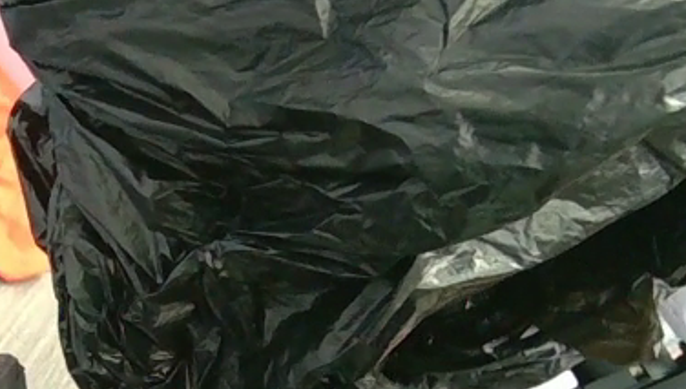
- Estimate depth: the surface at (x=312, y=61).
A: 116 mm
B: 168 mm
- A
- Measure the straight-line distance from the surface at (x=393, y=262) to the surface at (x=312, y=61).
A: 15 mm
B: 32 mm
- B
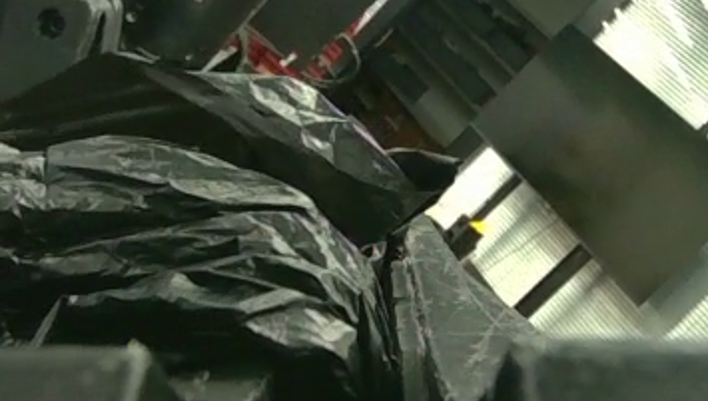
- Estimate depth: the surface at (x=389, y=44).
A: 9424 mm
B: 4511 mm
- B
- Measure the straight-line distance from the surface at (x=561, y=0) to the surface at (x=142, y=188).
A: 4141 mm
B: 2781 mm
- A
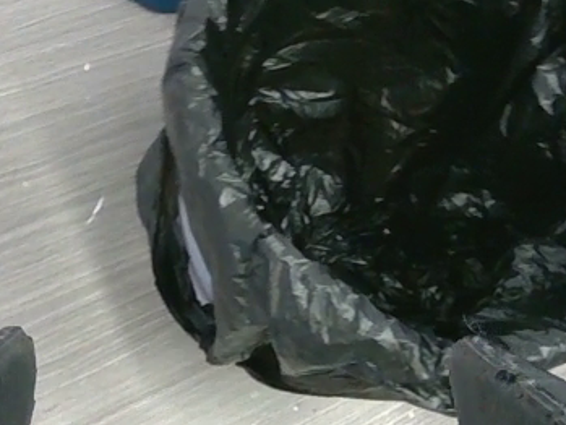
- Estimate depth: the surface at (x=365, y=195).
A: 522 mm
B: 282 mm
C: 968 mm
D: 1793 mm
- A
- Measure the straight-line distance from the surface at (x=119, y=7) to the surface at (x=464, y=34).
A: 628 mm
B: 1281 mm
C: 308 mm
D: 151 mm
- C
